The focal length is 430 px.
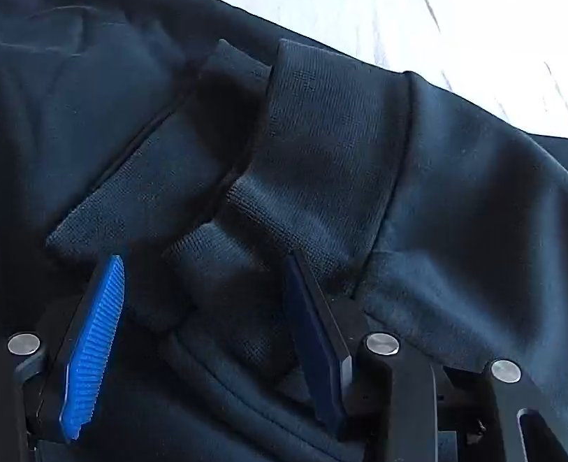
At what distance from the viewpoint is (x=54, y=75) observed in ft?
0.486

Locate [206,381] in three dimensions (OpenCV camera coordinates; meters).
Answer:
(-0.020, 0.043, 0.117)

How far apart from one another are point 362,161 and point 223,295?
0.203 ft

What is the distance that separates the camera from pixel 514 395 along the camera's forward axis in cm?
7.1

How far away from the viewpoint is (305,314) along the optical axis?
0.325 ft

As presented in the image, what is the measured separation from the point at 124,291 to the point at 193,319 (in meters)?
0.022

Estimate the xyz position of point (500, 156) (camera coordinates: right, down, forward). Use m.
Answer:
(0.082, -0.024, 0.146)

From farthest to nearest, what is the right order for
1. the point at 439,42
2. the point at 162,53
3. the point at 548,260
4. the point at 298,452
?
the point at 439,42 > the point at 162,53 > the point at 548,260 > the point at 298,452

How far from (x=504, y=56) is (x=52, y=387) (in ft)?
1.148

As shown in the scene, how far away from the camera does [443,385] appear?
81 mm

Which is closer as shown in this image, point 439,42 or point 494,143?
point 494,143

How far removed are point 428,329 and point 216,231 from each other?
7.2 centimetres

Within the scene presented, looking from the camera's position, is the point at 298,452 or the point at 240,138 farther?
the point at 240,138

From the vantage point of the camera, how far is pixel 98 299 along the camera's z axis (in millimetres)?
95

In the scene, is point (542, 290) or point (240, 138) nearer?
point (542, 290)

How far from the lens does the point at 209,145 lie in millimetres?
153

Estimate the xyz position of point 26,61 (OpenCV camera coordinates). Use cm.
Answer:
(-10.7, -6.9, 14.7)

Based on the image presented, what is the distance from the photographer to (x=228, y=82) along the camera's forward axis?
16.4 centimetres

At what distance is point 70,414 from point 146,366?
0.172 feet

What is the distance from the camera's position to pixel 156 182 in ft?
0.464

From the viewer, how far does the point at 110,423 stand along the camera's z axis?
4.21 inches

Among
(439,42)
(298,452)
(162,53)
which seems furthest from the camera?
(439,42)
